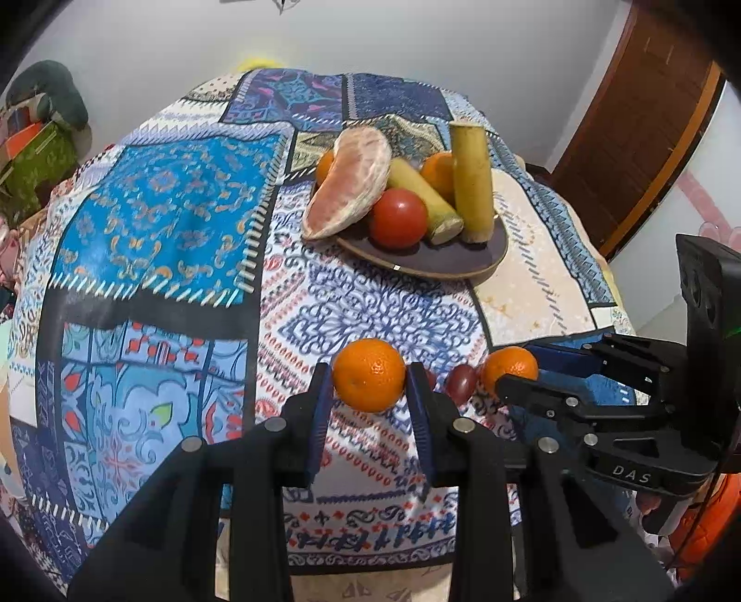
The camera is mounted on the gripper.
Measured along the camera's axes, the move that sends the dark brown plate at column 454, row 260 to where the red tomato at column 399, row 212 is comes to 51 millimetres to the left, 31 millimetres up and 33 millimetres back.
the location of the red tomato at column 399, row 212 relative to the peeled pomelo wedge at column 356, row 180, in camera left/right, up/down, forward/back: 32 millimetres to the right, 21 millimetres down and 11 millimetres forward
